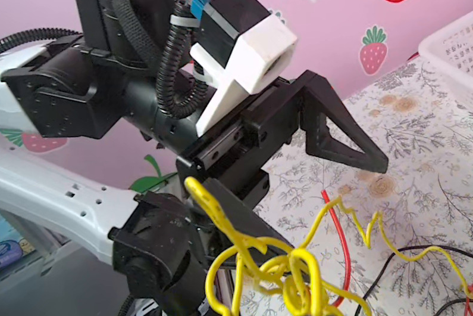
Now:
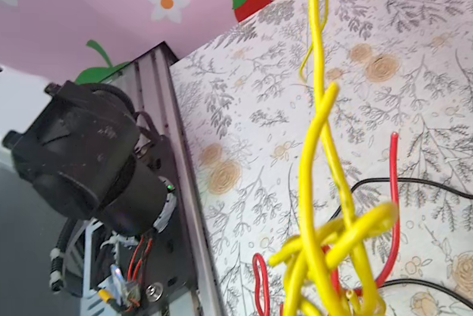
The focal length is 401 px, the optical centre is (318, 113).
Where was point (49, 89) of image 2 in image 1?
[136, 198]
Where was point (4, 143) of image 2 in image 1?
[108, 236]
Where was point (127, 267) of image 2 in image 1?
out of view
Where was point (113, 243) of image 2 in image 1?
out of view
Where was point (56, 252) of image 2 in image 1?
out of view
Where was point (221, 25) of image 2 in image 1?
hidden
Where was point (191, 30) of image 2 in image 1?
hidden
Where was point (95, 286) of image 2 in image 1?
out of view
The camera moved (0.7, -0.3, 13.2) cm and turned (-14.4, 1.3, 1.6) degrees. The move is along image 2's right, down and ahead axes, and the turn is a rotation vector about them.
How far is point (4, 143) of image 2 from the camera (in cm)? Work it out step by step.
In image 1: (108, 236)
Lens distortion: small, but non-square pixels can throw off triangulation
Estimated depth: about 29.3 cm
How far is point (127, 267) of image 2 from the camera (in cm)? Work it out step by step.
In image 1: out of view, so can't triangulate
Estimated depth: about 37.9 cm
